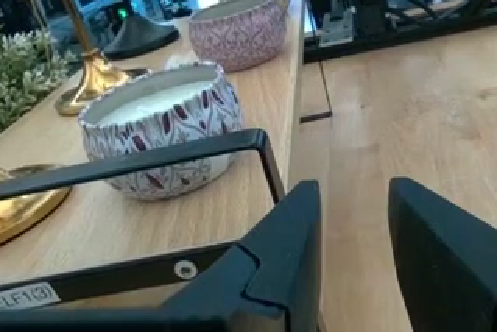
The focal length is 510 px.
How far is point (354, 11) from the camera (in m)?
0.754
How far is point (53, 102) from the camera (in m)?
0.357
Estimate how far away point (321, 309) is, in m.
0.319
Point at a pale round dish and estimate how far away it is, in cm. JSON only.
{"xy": [239, 27], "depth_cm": 30.4}
